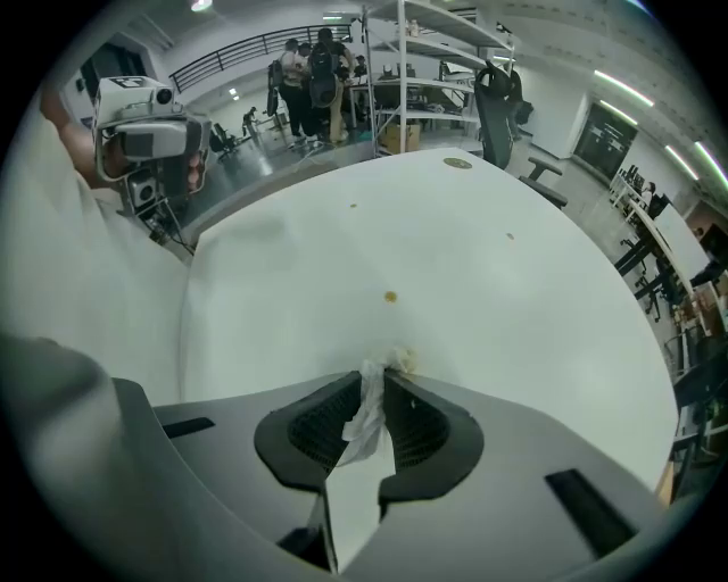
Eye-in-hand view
Of point (439, 226) and the crumb seen at (391, 297), the camera is farther from point (439, 226).
The table seen at (523, 330) lies at roughly 117mm from the camera.
From where the picture was taken, point (330, 260) is about 169mm away.
The camera is separated from point (361, 156) by 1902mm.
The camera is separated from point (340, 255) by 172mm.
From the lens, point (249, 173) is about 1706mm away.
Along the camera's viewing axis, point (363, 264) is 163mm out.
